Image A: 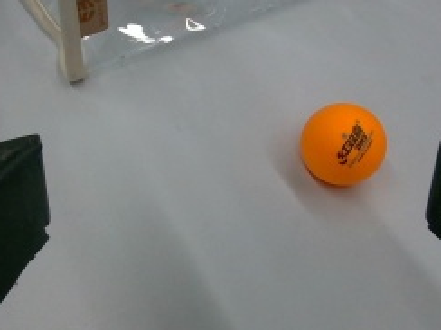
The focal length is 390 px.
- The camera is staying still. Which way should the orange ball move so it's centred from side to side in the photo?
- left
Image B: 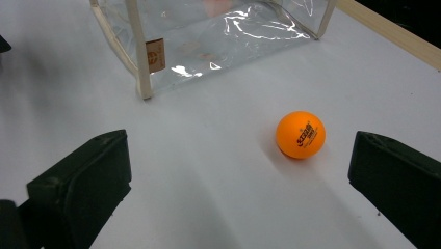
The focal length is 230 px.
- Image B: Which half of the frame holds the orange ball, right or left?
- right
